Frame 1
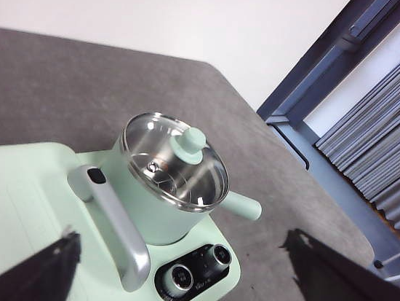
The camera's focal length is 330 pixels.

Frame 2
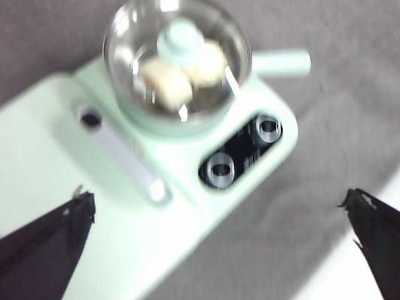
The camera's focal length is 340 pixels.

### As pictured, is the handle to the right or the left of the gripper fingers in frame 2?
right

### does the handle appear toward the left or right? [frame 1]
left

